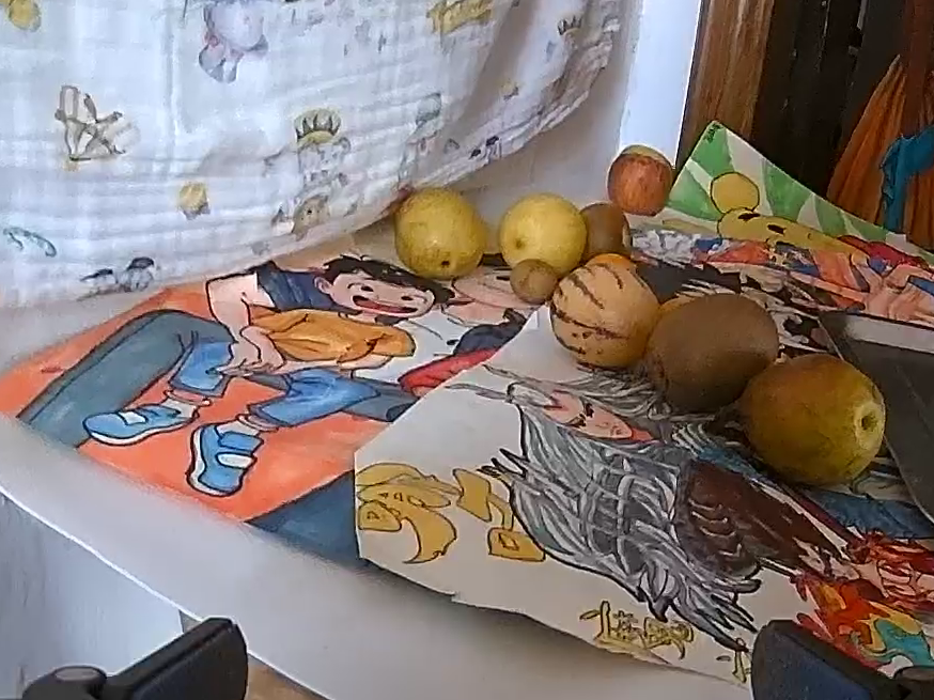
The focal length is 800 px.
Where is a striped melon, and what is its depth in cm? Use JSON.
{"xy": [603, 315], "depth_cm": 36.0}
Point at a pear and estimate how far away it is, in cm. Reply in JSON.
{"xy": [811, 417], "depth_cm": 28.7}
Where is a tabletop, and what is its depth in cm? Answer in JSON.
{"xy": [494, 698], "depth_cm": 18.7}
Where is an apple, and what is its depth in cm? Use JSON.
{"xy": [640, 180], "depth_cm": 72.1}
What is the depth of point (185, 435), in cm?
26.5
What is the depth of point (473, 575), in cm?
21.6
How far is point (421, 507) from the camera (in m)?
0.242
